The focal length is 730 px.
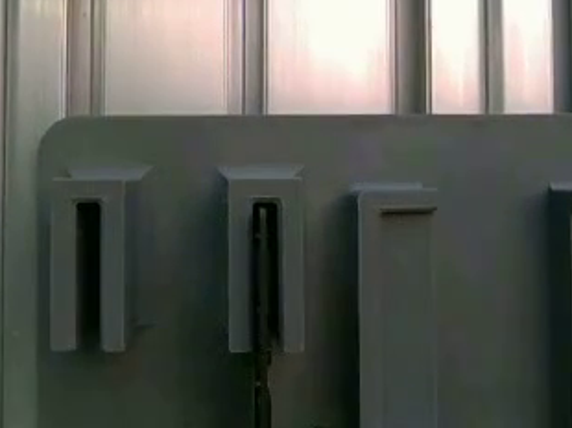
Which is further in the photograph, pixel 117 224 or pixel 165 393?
pixel 165 393

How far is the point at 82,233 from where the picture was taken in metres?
0.152

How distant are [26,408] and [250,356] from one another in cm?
5.5

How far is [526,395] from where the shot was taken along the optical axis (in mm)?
181

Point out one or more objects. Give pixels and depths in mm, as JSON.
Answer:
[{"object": "memory strip", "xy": [261, 266], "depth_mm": 155}]

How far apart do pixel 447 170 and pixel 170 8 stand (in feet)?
0.250

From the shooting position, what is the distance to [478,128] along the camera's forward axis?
17.7cm

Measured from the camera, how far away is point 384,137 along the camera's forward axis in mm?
174

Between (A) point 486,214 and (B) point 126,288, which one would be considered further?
(A) point 486,214

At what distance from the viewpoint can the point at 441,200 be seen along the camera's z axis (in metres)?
0.176

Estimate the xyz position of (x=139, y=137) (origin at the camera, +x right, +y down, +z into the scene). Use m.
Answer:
(-0.034, -0.018, 0.169)

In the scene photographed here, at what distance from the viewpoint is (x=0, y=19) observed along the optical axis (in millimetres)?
170

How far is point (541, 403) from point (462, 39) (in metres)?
0.088

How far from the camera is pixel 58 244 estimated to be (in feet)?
0.491

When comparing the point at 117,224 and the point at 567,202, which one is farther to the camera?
the point at 567,202

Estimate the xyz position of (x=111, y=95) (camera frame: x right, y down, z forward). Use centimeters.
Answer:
(-4.2, -2.9, 17.2)

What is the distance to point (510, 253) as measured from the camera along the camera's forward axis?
0.179m
